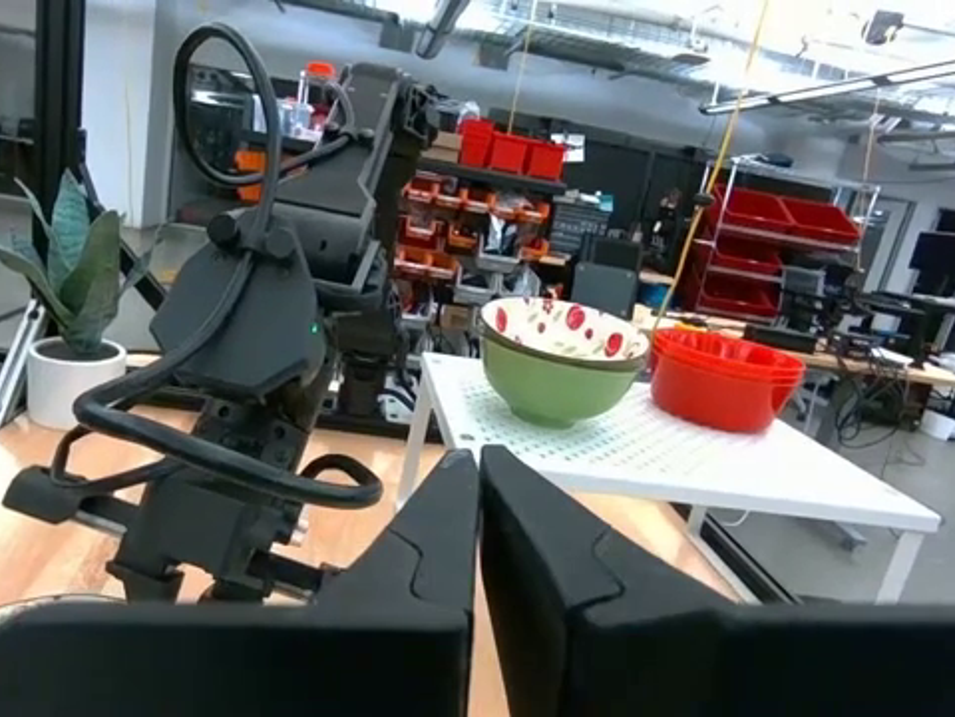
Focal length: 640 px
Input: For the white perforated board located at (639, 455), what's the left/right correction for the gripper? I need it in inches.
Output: 5.9 in right.
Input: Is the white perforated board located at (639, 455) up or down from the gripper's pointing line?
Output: Down.
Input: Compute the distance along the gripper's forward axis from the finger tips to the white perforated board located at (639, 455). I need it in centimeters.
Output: ~29.4 cm.
